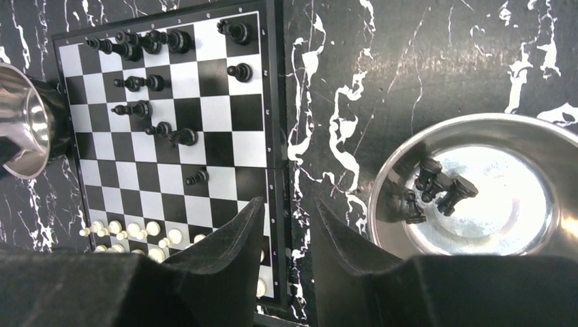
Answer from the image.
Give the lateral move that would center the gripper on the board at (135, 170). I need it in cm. Something like 16.8 cm to the left.
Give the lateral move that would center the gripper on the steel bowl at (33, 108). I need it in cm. Something like 34.3 cm to the left.
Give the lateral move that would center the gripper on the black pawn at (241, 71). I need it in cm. Something like 3.8 cm to the left.
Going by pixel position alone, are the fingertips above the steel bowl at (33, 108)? No.
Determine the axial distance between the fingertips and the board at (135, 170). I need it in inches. The board at (135, 170) is 4.9 in ahead.
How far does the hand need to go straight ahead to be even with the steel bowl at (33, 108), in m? Looks like 0.230 m.
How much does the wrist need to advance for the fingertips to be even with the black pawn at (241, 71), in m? Around 0.134 m to go.
